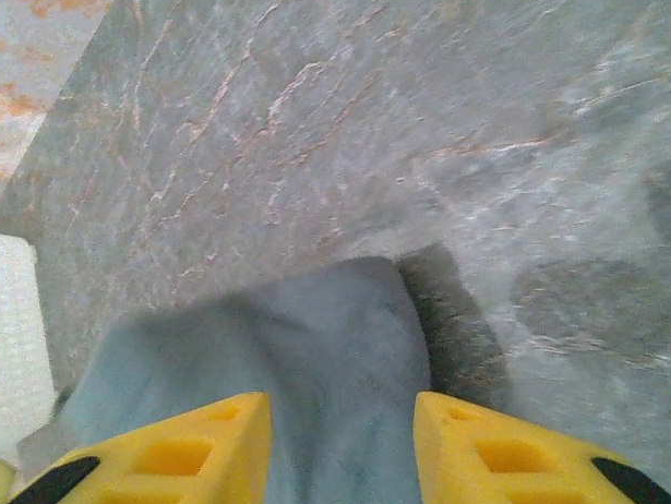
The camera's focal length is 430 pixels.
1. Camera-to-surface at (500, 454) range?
7cm
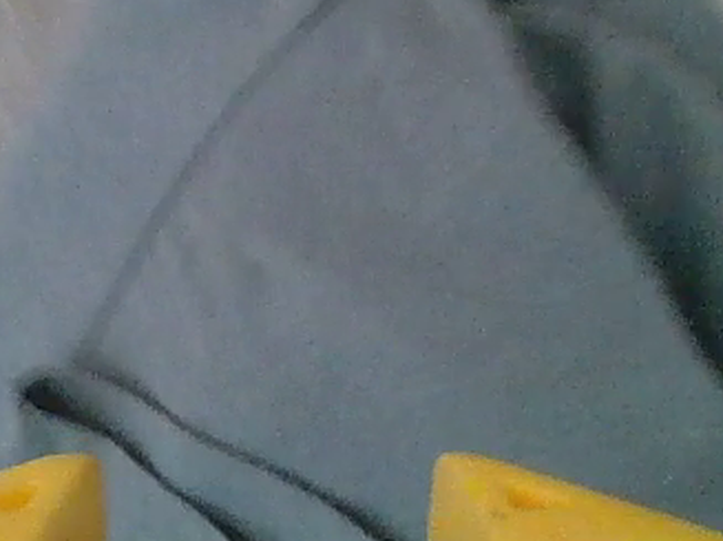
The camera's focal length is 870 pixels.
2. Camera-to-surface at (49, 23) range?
23cm
